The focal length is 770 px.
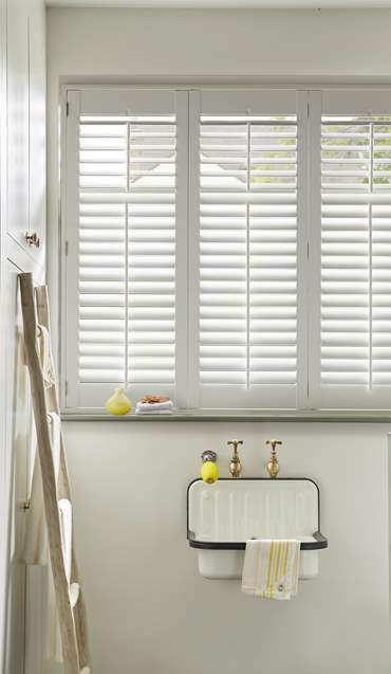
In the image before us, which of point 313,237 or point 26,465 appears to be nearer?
point 26,465

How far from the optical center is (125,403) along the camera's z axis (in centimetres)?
285

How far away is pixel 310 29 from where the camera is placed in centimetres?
300

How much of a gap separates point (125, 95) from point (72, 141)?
0.89 ft

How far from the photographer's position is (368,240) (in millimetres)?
2986

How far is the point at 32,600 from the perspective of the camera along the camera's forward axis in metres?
2.52

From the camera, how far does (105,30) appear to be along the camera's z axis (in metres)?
2.98

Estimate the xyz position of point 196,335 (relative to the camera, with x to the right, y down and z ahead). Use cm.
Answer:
(0, 0, 298)

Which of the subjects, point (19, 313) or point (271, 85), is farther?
point (271, 85)

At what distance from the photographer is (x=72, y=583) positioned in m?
2.60

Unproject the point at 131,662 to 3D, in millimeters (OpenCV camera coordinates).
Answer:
(-240, 1223, 2896)

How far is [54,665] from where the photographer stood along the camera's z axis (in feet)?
9.29

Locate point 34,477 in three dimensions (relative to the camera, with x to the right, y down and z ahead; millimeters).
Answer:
(-498, 434, 2381)

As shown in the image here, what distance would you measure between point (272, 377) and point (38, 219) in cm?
106

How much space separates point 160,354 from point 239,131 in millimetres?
919

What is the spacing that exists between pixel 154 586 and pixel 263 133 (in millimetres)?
1777

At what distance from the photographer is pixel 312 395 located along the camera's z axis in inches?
118

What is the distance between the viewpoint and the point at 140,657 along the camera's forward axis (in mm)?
2895

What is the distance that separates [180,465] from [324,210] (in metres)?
1.13

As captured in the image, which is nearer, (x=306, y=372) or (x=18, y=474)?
(x=18, y=474)

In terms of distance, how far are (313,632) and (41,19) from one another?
2.50 metres
